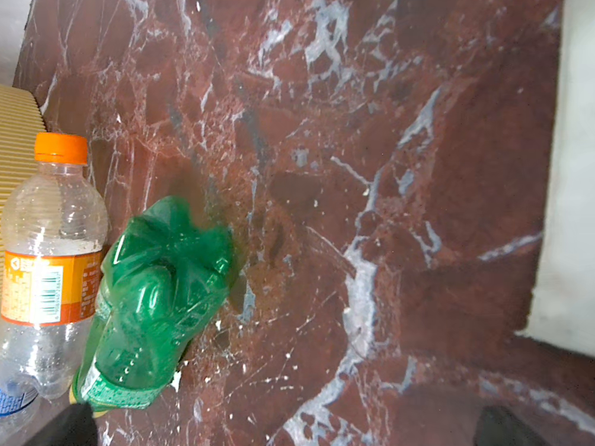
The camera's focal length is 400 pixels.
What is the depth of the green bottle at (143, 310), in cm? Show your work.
Real size ≈ 4.5 cm
Edge pixels: (101, 282), (189, 340)
Apparent size = √((189 - 101)² + (340 - 282)²) = 105 px
Depth = focal length · real size / apparent size = 400 · 4.5 / 105 = 17.1 cm
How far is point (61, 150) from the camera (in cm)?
25.7
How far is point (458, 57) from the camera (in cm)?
12.6
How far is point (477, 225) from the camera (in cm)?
12.2
